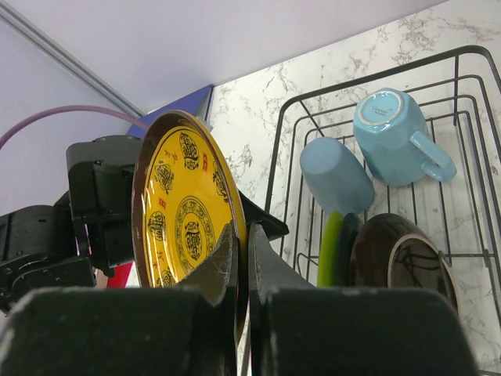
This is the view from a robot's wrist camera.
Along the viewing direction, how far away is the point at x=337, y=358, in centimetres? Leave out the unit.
3.0
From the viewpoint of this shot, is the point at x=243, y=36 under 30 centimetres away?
no
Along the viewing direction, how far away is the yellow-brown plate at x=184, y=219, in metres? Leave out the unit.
0.200
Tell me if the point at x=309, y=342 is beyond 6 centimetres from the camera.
no
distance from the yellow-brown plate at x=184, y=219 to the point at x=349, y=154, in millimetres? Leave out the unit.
225
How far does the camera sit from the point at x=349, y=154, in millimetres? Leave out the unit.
350
